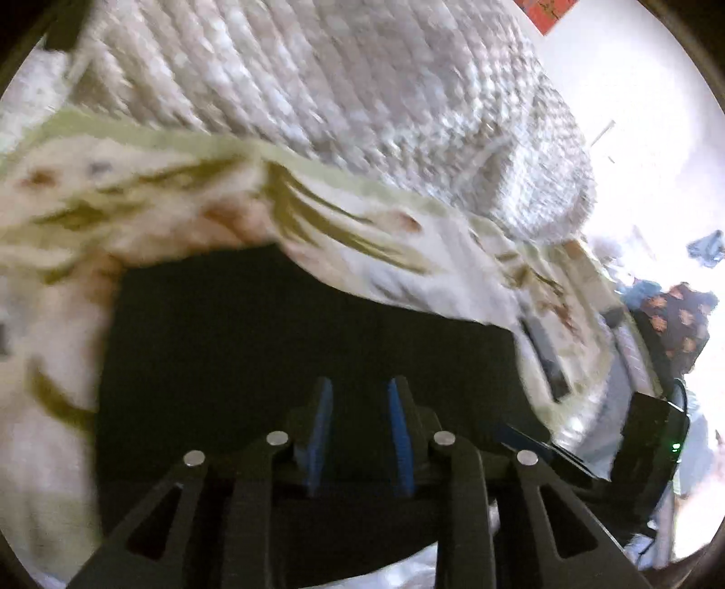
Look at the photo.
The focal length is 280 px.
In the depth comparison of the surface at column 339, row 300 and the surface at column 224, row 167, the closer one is the surface at column 339, row 300.
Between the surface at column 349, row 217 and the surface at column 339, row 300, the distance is 16.3cm.
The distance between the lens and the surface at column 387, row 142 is 42.5cm.
